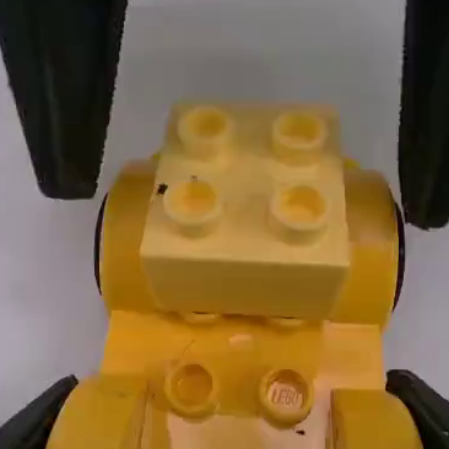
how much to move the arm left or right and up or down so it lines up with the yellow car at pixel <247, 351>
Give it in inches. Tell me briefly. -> 0.1 in right and 0.6 in up.
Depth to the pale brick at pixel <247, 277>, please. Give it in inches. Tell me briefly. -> Roughly 3.0 in from the viewpoint.
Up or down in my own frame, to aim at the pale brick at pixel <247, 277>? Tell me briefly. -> Should be up.
